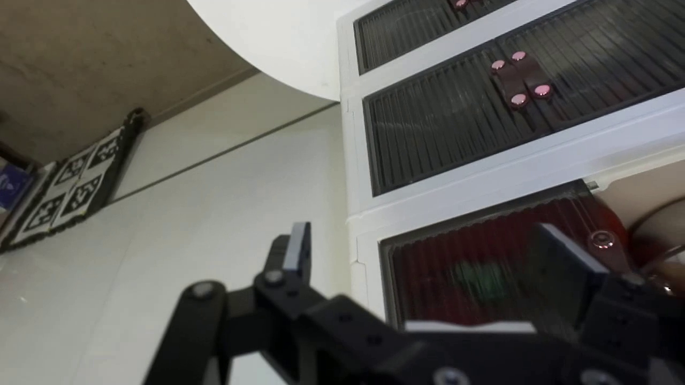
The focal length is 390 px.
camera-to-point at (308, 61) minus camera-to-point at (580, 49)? roughly 0.46 m
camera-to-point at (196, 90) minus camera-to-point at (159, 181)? roughly 0.34 m
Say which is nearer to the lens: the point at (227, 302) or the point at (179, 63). the point at (227, 302)
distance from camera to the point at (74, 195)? roughly 1.63 m
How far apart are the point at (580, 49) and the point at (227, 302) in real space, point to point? roughly 0.49 m
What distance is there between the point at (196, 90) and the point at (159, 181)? roughly 0.54 m
